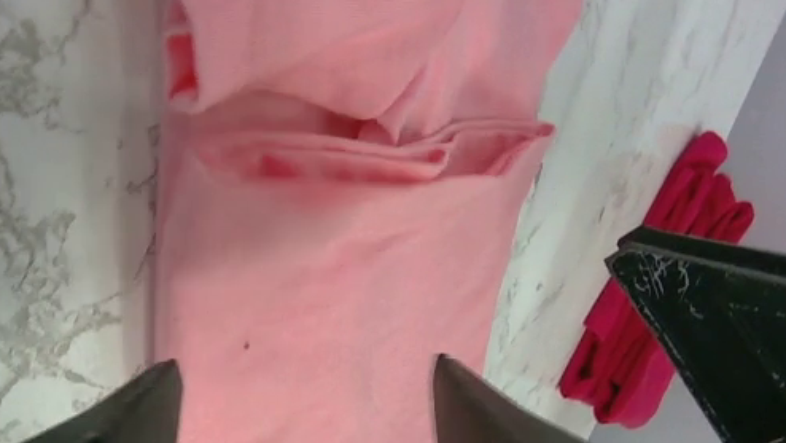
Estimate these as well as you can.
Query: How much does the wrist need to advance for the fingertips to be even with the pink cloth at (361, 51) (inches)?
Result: 3.1 in.
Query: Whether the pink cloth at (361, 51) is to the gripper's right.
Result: Yes.
